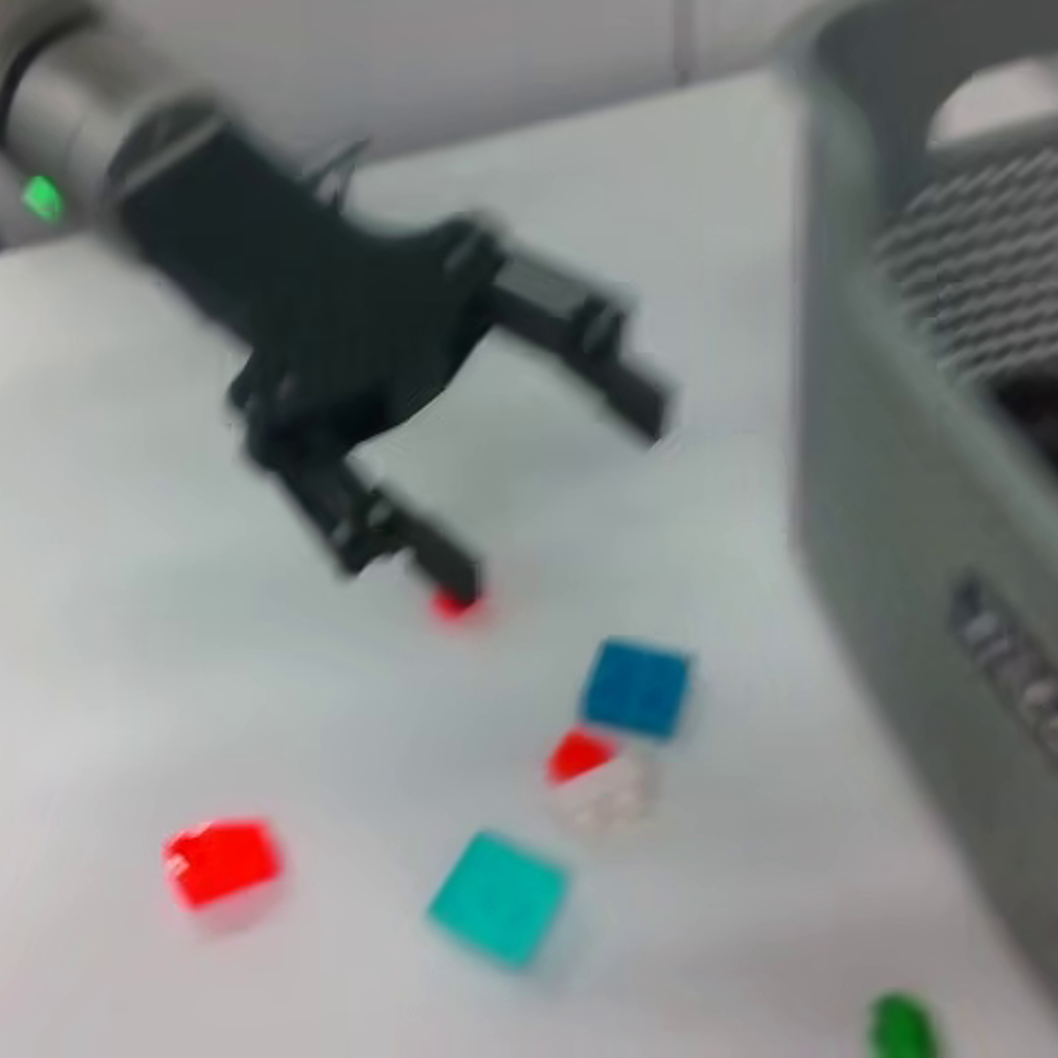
Determine whether the green block at pixel x=501, y=893 is narrower than 0.05 metres. (yes/no)
Answer: Yes.
From the blue block at pixel x=633, y=693, how far is the green block at pixel x=501, y=893 in meters?
Answer: About 0.084 metres.
need width of the blue block at pixel x=633, y=693
[meters]
Answer: About 0.030 metres.
